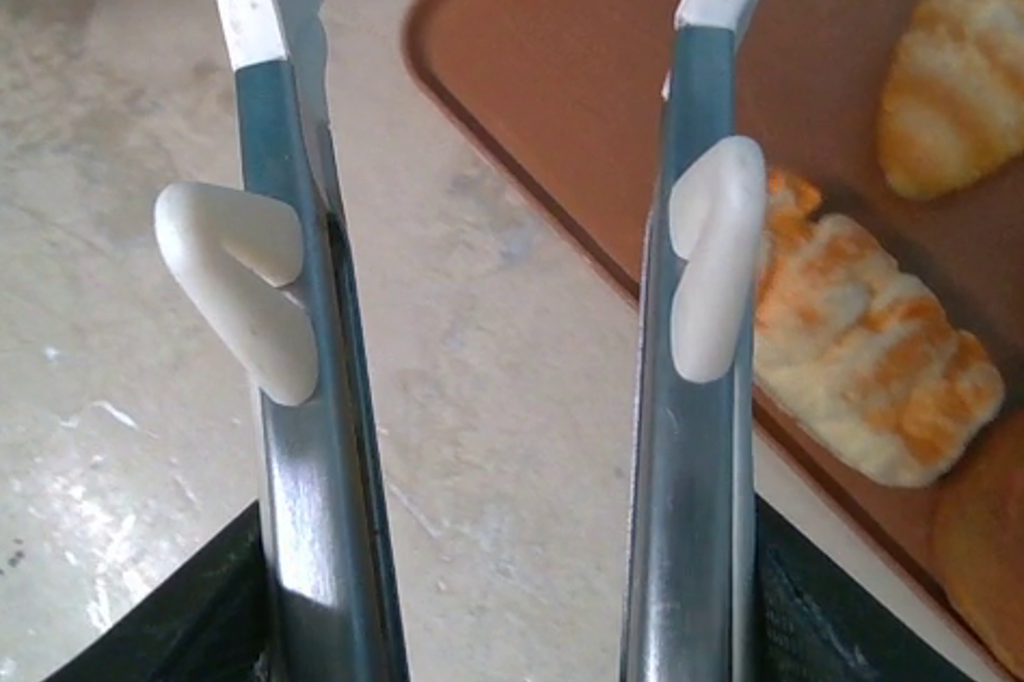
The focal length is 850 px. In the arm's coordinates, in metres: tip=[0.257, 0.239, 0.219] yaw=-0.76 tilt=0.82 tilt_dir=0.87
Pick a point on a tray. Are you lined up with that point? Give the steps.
Tray: at (539, 42)
Going straight down, the gripper lands at: (548, 538)
Gap right in the picture ≈ 0.000 m
Gap up in the picture ≈ 0.195 m
Picture right, in the arm's axes = (cos(yaw), sin(yaw)) = (cos(-0.76), sin(-0.76)) = (0.725, -0.689)
Picture up, in the arm's axes = (-sin(yaw), cos(yaw)) = (0.689, 0.725)
Move = gap right · picture right + gap up · picture up = 0.000 · (0.725, -0.689) + 0.195 · (0.689, 0.725) = (0.134, 0.141) m
New position = tip + move = (0.257, 0.239) + (0.134, 0.141) = (0.391, 0.380) m
Length of the move = √(0.134² + 0.141²) = 0.195 m
Lined up (within 0.02 m)? 0.195 ≥ 0.02, so no
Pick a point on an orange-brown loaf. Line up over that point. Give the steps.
Orange-brown loaf: at (1018, 42)
Going straight down, the gripper lands at: (548, 538)
Gap right in the picture ≈ 0.165 m
Gap up in the picture ≈ 0.159 m
Picture right, in the arm's axes = (cos(yaw), sin(yaw)) = (cos(-0.76), sin(-0.76)) = (0.725, -0.689)
Picture up, in the arm's axes = (-sin(yaw), cos(yaw)) = (0.689, 0.725)
Move = gap right · picture right + gap up · picture up = 0.165 · (0.725, -0.689) + 0.159 · (0.689, 0.725) = (0.229, 0.002) m
New position = tip + move = (0.257, 0.239) + (0.229, 0.002) = (0.486, 0.241) m
Length of the move = √(0.229² + 0.002²) = 0.229 m
Lined up to begin with (within 0.02 m)? 0.229 ≥ 0.02, so no
